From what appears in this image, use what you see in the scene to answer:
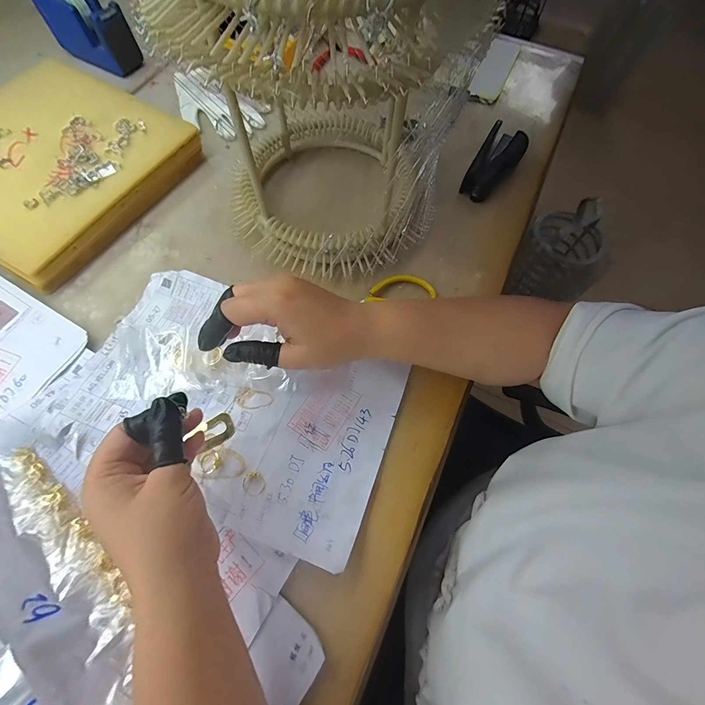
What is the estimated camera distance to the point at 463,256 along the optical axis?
1.333ft

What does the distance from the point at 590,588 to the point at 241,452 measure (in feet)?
0.88

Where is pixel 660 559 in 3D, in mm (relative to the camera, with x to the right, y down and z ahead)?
(167, 112, 182)

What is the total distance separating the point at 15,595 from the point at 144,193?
0.39m

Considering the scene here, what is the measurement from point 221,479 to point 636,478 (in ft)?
0.99

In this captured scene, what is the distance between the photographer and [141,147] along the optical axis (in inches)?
15.64

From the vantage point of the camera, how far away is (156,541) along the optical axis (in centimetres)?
18.7

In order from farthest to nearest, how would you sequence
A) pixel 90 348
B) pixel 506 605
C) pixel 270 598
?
pixel 90 348
pixel 270 598
pixel 506 605

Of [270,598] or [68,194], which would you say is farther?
[68,194]

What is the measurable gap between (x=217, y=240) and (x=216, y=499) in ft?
0.93

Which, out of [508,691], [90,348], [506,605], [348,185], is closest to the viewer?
[508,691]

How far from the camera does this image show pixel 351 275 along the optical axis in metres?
0.38

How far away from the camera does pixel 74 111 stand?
0.41 metres

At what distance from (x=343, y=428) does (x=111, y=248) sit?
340 millimetres

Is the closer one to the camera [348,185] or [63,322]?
[63,322]

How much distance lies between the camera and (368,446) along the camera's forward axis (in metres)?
0.31

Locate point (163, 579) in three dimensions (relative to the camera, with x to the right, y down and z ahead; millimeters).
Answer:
(-101, 121, 180)

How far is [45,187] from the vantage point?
366 millimetres

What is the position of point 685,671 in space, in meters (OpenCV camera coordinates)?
(0.152, 0.145, 0.153)

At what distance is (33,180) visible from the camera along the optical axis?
0.37 meters

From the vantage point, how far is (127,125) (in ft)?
1.33

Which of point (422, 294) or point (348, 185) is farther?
point (348, 185)

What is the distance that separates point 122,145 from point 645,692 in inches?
24.33
